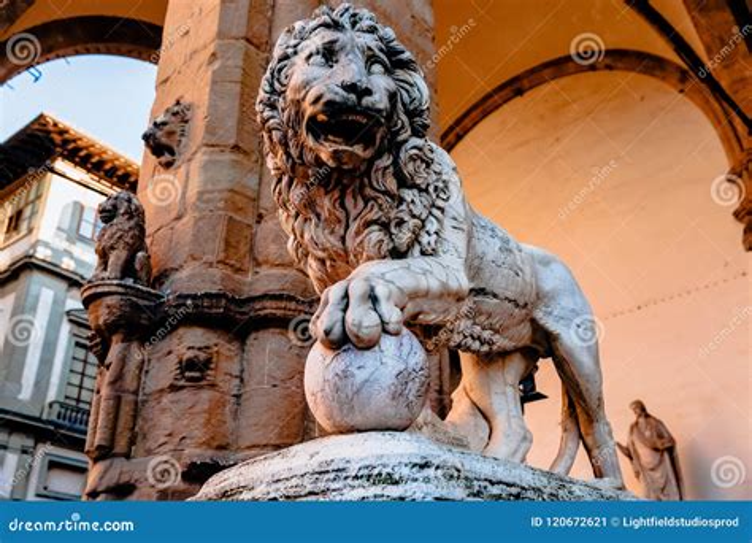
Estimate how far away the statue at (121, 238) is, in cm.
327.9
